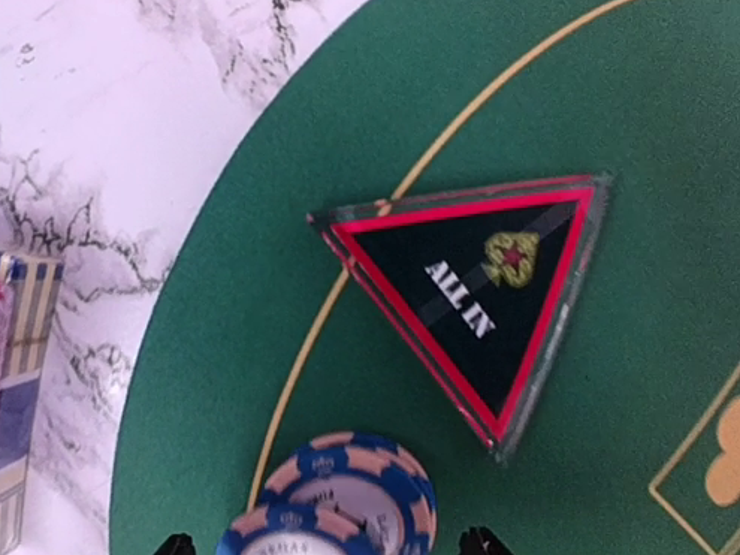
[INFO] range to the spot at (287, 195): 4.5 inches
[INFO] distance camera to the spot at (425, 397): 4.5 inches
[INFO] the spot at (289, 238) z distance from camera: 4.5 inches
[INFO] the spot at (701, 397) depth: 4.5 inches
[INFO] distance from the spot at (115, 534) to the spot at (701, 397): 6.3 inches
